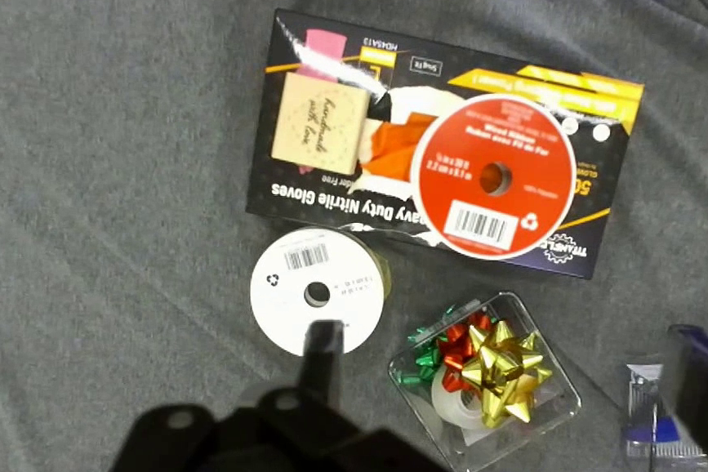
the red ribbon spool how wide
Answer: Approx. 0.098 m.
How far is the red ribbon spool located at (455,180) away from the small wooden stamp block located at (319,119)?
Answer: Approx. 0.091 m.
